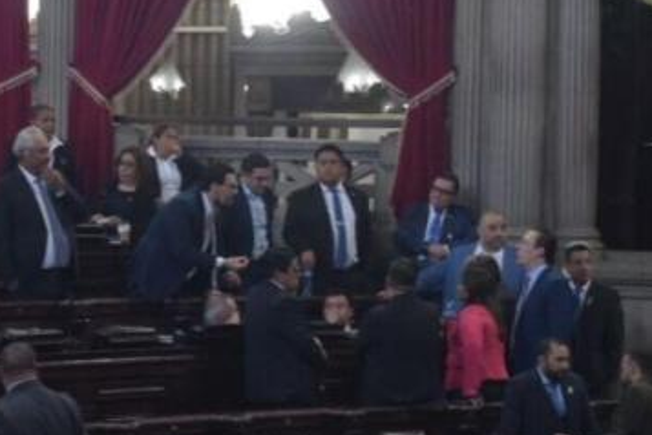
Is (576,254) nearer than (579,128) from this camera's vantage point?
Yes

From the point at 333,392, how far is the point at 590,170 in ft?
10.7

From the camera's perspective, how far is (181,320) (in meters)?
13.0

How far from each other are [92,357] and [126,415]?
32 cm

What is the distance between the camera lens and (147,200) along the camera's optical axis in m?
14.3

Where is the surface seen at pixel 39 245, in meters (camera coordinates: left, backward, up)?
(1.43, -12.72, -0.14)

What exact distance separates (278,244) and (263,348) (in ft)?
9.87

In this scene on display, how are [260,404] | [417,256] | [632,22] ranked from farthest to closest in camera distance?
[632,22], [417,256], [260,404]

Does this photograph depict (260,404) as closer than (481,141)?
Yes

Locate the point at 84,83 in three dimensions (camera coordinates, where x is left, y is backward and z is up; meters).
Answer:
(1.54, -16.30, 0.86)

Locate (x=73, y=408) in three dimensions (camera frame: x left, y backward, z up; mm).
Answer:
(886, -8927, -671)

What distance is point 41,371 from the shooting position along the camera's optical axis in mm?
11708

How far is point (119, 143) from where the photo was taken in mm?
16236

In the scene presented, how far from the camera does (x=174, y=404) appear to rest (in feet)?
40.0

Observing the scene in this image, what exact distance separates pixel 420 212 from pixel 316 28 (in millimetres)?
3919

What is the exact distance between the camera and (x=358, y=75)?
1792cm

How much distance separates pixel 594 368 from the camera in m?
12.7

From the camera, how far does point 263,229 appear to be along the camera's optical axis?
14.0 metres

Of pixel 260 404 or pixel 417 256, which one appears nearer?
pixel 260 404

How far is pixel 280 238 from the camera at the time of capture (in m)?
15.0

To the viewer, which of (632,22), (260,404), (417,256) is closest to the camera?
(260,404)

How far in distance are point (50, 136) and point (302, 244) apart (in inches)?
60.3

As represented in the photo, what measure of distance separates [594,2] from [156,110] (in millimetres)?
4085
